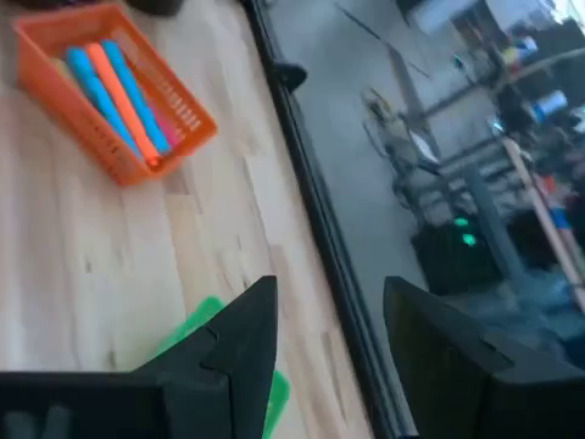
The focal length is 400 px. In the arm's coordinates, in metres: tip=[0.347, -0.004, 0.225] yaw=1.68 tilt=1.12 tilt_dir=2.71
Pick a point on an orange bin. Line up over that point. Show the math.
Orange bin: at (74, 26)
Going straight down, the gripper lands at: (32, 379)
Gap right in the picture: about -0.059 m (measured in the arm's xy plane; from this camera angle, the point appears right of the landing spot)
Gap up in the picture: about 0.286 m
Picture right, in the arm's axes = (cos(yaw), sin(yaw)) = (cos(1.68), sin(1.68)) = (-0.109, 0.994)
Picture up, in the arm's axes = (-sin(yaw), cos(yaw)) = (-0.994, -0.109)
Move = gap right * picture right + gap up * picture up = -0.059 * (-0.109, 0.994) + 0.286 * (-0.994, -0.109) = (-0.278, -0.090) m
New position = tip + move = (0.347, -0.004) + (-0.278, -0.090) = (0.069, -0.094) m
Distance to move = sqrt((-0.278)^2 + (-0.090)^2) = 0.292 m
Lined up before the move (within 0.02 m)? 0.292 >= 0.02, so no
